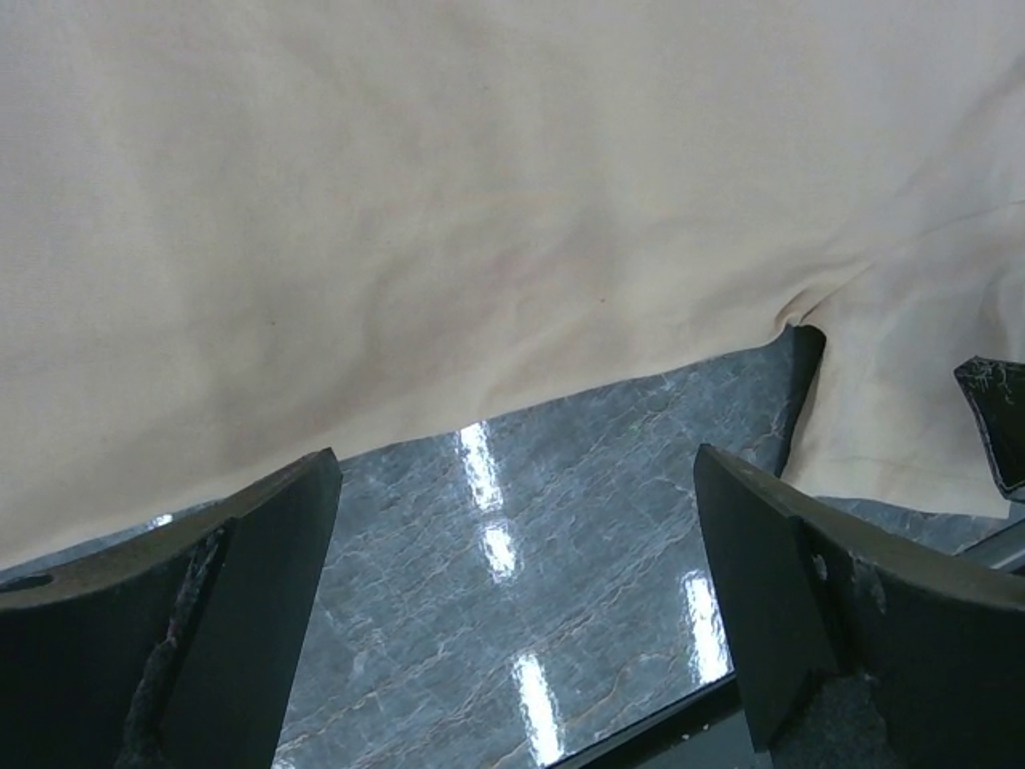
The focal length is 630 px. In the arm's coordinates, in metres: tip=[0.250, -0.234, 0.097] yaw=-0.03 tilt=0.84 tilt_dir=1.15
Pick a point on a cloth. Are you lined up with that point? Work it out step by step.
Cloth: pixel (305, 225)
Where the gripper would land if lowered straight down: (427, 412)
Error right in the picture ≈ -0.039 m
Error up in the picture ≈ 0.065 m
Picture right, in the arm's axes = (cos(yaw), sin(yaw)) = (cos(-0.03), sin(-0.03)) = (1.000, -0.030)
Picture up, in the arm's axes = (-sin(yaw), cos(yaw)) = (0.030, 1.000)
Move = error right × picture right + error up × picture up = -0.039 × (1.000, -0.030) + 0.065 × (0.030, 1.000) = (-0.037, 0.066) m
Goal = tip + move = (0.250, -0.234) + (-0.037, 0.066) = (0.213, -0.168) m
Distance to move = √((-0.037)² + 0.066²) = 0.076 m
Lined up (within 0.02 m)? 0.076 ≥ 0.02, so no
